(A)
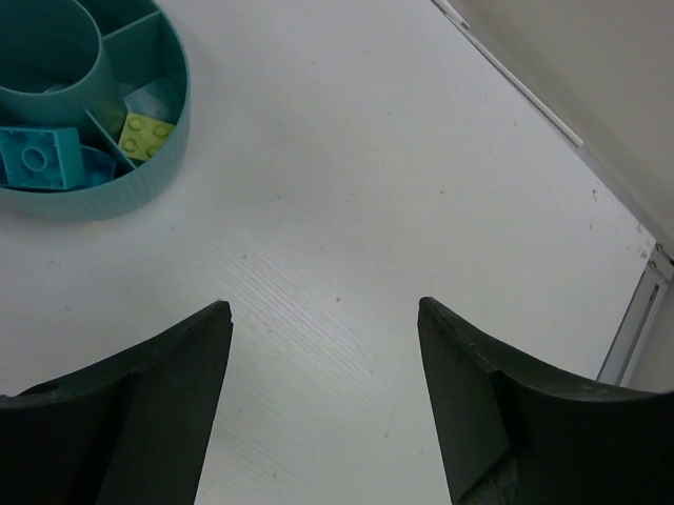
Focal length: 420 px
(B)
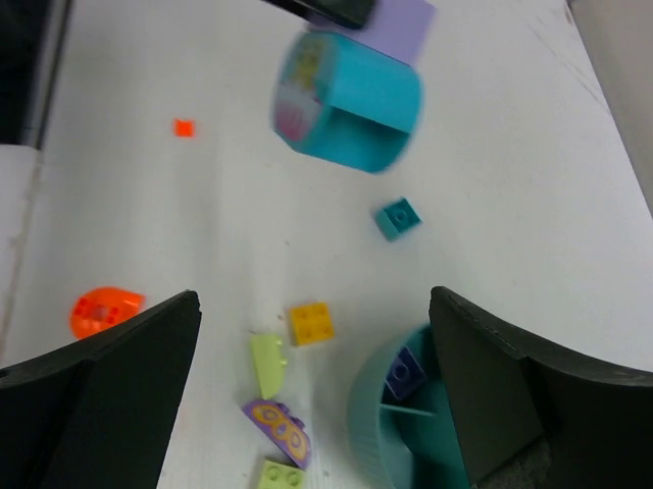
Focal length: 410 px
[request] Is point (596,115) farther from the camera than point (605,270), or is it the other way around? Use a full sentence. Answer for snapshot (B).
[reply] Of point (596,115) and point (605,270), the one farther from the camera is point (596,115).
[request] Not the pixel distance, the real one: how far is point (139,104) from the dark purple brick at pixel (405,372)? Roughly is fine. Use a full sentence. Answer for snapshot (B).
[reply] The straight-line distance between point (139,104) and the dark purple brick at pixel (405,372) is 35cm.
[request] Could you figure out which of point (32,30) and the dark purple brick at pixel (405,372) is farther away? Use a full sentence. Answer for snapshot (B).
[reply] Seen from the camera, of point (32,30) and the dark purple brick at pixel (405,372) the further one is point (32,30).
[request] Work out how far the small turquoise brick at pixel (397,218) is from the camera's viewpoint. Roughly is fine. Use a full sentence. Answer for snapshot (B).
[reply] Relative to the camera, the small turquoise brick at pixel (397,218) sits at a depth of 40cm.
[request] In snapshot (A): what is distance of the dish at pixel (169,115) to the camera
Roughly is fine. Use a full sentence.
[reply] From where the picture was taken, the dish at pixel (169,115) is about 31cm away.
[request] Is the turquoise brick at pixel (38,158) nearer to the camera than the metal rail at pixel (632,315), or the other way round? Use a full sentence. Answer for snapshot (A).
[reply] Of the metal rail at pixel (632,315) and the turquoise brick at pixel (38,158), the one in front from the camera's view is the turquoise brick.
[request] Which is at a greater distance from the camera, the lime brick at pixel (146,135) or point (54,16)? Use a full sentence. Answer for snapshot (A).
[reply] Measured from the camera, the farther of the lime brick at pixel (146,135) and point (54,16) is the lime brick at pixel (146,135).
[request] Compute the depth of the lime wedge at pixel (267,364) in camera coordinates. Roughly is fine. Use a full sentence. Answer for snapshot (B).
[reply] The estimated depth of the lime wedge at pixel (267,364) from the camera is 31cm.
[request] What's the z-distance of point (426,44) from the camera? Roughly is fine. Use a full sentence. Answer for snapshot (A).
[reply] Point (426,44) sits 44cm from the camera.
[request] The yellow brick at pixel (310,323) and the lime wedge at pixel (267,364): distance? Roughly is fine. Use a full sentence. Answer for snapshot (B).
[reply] The real-world distance between the yellow brick at pixel (310,323) and the lime wedge at pixel (267,364) is approximately 5cm.
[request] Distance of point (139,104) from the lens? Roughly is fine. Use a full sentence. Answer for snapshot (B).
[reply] From the lens, point (139,104) is about 39cm away.
